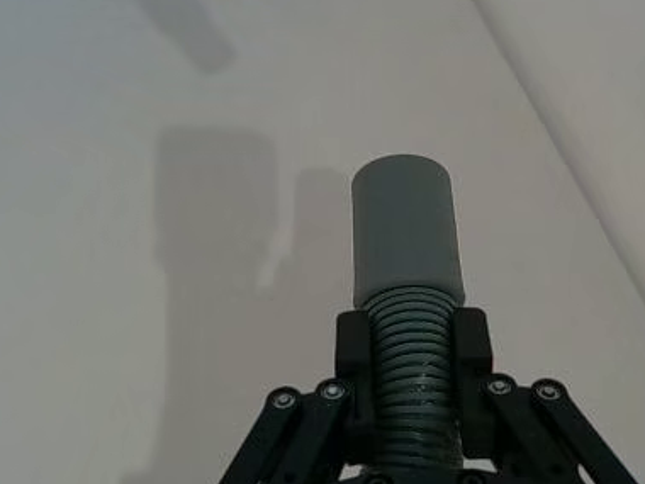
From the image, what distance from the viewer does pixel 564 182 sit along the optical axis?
1.268ft

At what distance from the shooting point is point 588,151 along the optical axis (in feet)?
1.310

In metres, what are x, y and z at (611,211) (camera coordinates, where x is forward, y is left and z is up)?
(0.390, -0.175, 0.019)

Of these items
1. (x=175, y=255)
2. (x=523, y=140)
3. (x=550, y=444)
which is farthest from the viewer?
(x=523, y=140)

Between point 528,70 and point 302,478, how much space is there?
1.136 feet

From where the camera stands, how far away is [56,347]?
0.252m

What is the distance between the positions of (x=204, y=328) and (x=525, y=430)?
16.6cm

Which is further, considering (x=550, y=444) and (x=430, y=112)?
(x=430, y=112)

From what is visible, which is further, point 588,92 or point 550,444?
point 588,92

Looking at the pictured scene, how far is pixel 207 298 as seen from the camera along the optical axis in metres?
0.278

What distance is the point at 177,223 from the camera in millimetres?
287

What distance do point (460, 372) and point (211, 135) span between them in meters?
0.198

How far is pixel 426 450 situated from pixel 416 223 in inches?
2.21

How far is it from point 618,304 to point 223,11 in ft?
0.870

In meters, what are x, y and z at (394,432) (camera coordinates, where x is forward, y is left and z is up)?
(0.146, -0.016, -0.042)

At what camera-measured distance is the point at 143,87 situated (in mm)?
306

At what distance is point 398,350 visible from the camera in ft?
0.499

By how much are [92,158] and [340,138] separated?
0.117m

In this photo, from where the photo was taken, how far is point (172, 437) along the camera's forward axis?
0.826ft

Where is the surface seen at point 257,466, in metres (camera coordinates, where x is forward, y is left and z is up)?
(0.133, 0.013, -0.044)

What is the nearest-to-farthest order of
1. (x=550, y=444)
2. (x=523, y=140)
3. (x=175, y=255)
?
1. (x=550, y=444)
2. (x=175, y=255)
3. (x=523, y=140)

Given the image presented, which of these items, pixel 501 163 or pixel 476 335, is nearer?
pixel 476 335

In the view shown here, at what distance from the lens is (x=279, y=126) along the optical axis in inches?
12.81
